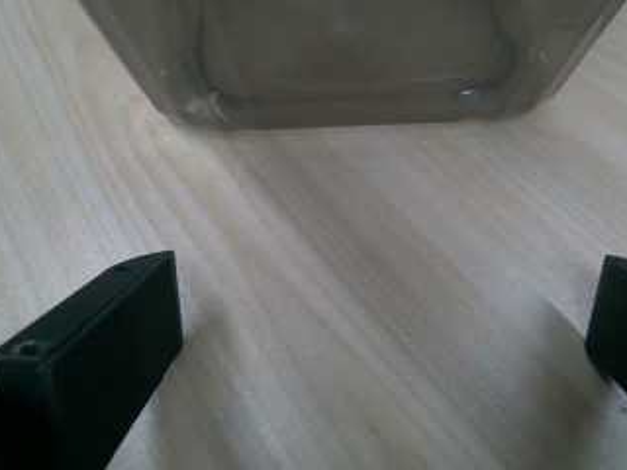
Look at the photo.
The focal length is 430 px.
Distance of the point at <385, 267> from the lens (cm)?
10.4 cm
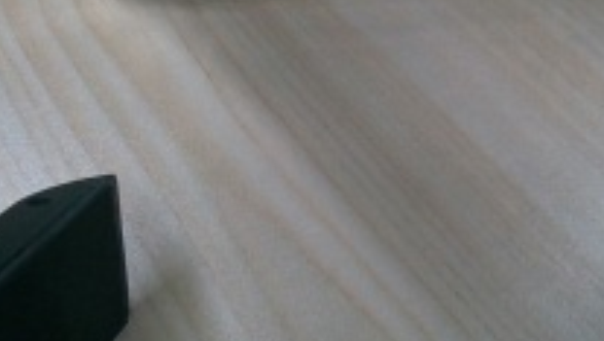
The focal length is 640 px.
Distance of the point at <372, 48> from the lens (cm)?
11.8 cm
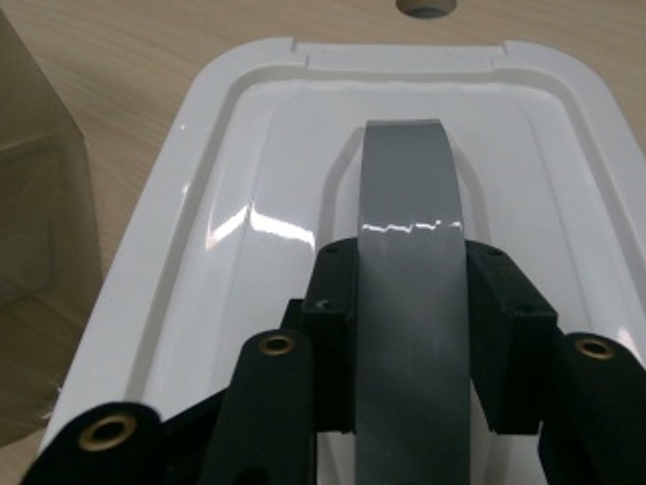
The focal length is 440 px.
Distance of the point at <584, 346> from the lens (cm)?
6.5 cm
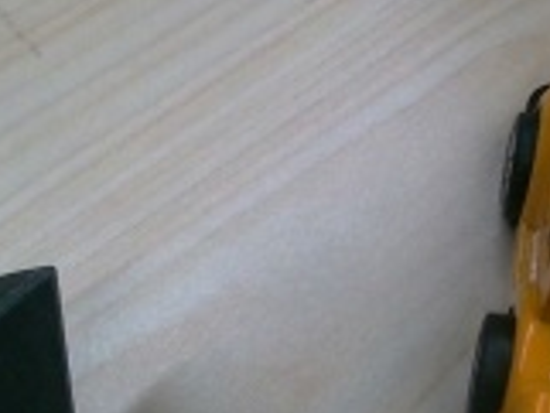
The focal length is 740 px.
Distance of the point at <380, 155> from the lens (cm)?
12.1 cm
